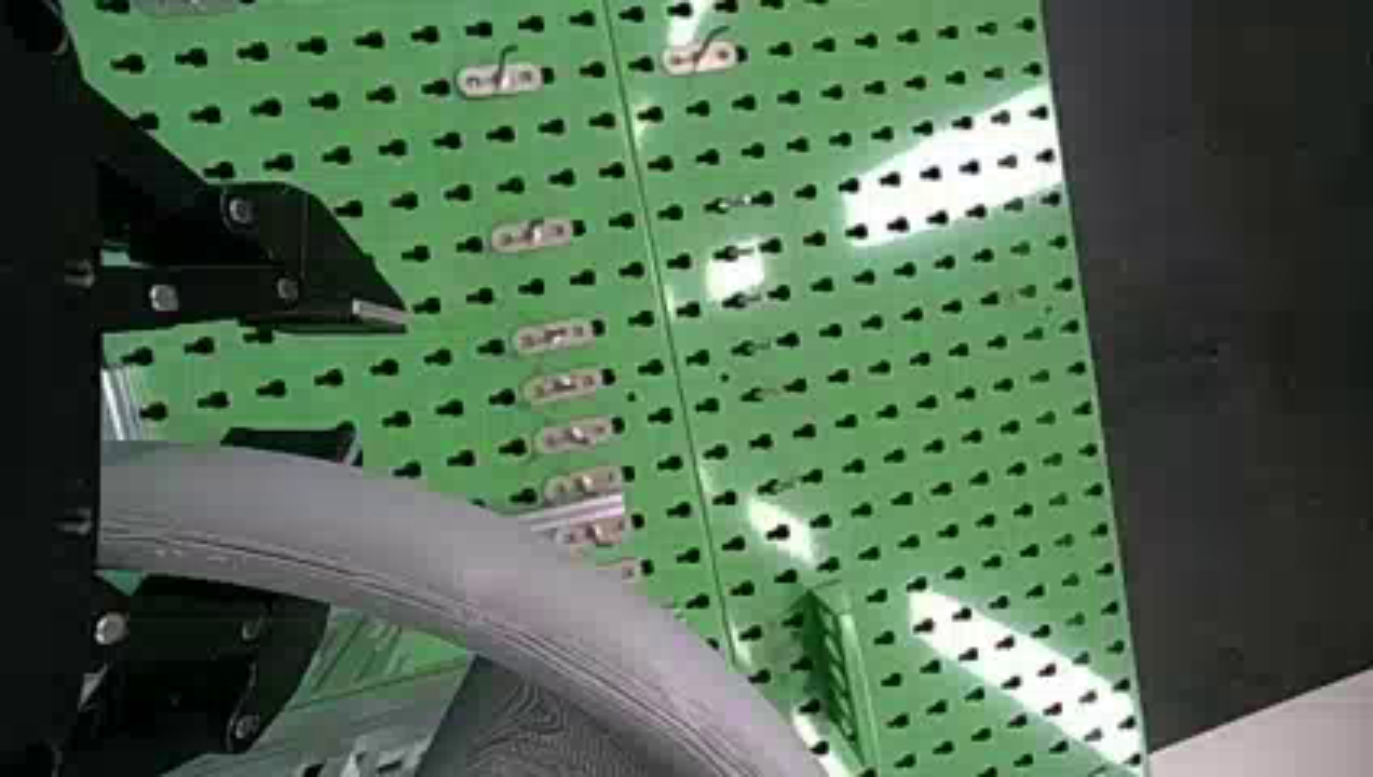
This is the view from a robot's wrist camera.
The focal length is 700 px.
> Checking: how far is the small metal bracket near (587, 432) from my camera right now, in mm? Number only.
700
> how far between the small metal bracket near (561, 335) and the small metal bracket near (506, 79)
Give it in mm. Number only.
254
